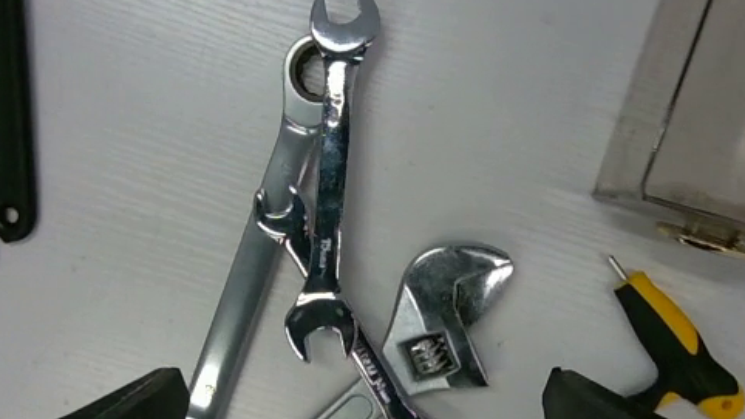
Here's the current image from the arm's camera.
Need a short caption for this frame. Hand tools on a pale worktop
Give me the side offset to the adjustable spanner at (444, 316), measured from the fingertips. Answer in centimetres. Right: 3.6 cm
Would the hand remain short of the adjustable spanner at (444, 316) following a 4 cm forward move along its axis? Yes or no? Yes
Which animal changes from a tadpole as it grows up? A frog or toad
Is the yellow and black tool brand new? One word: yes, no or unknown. Unknown
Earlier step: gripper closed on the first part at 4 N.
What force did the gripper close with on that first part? 4 N
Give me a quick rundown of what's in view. Several shiny metal wrenches lie overlapping on a pale surface, with an adjustable one near the bottom. A yellow and black handled tool and part of a clear case with a brass-coloured latch are on the right. A dark strip with a hole near its end sits at the left edge, and black gripper tips show at the bottom.
